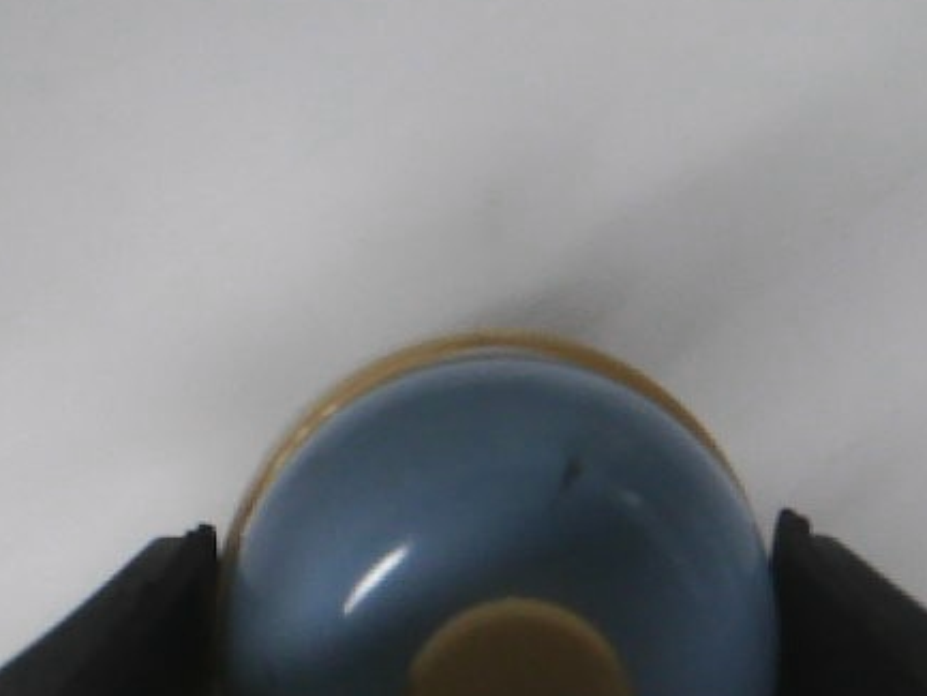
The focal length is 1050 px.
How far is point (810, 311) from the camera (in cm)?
18.0
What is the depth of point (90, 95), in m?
0.175
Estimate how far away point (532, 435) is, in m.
0.092
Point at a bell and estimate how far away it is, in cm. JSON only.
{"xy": [493, 628], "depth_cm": 8.6}
